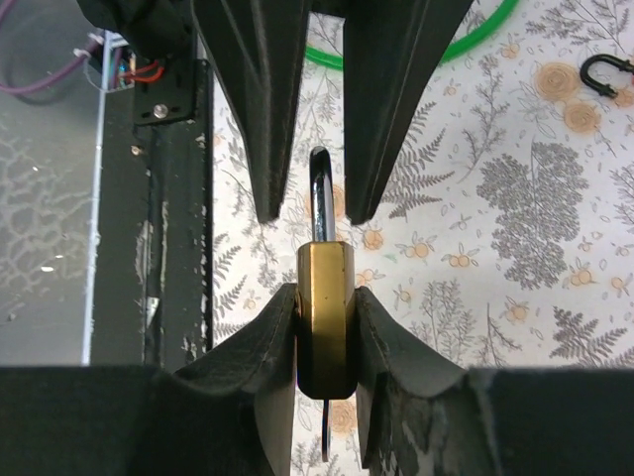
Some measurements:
camera range to the spot at pixel 494,388 ... 1.3 inches
the spot at pixel 317,177 or the spot at pixel 143,322 farther away ... the spot at pixel 143,322
the spot at pixel 326,129 distance to camera ... 16.6 inches
the spot at pixel 38,34 camera depth ... 21.1 inches
the spot at pixel 77,144 camera depth ... 19.0 inches
measured distance the spot at pixel 77,144 to the spot at pixel 143,322 ... 8.7 inches
